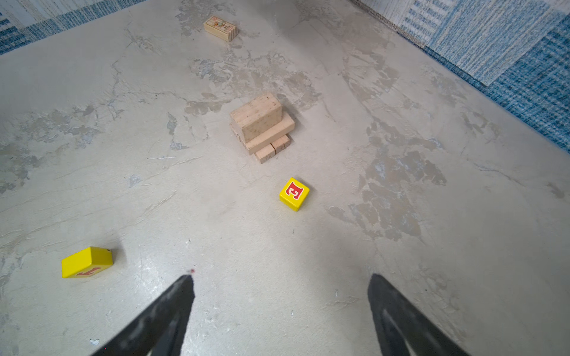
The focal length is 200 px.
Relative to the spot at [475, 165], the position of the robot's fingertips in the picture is lower.
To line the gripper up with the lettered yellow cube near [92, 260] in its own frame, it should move 20 cm to the left and 8 cm down.
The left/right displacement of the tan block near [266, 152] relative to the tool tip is 2 cm to the left.
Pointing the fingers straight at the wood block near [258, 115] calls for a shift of 3 cm to the left and 4 cm up.
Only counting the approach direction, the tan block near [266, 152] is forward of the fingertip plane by 20 cm.
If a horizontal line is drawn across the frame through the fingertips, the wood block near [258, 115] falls above it.
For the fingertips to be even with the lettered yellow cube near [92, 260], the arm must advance 9 cm.
